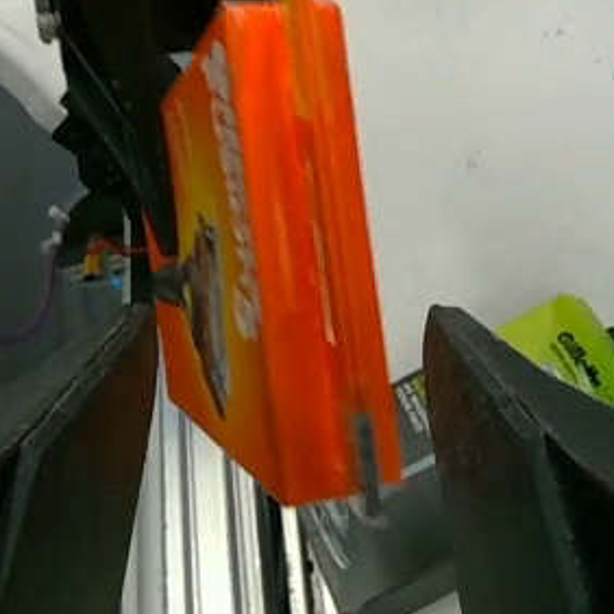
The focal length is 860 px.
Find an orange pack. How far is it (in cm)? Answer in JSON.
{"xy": [268, 321], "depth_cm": 16.7}
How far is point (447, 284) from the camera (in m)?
0.555
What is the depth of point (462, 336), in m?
0.119
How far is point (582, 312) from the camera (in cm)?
46.5
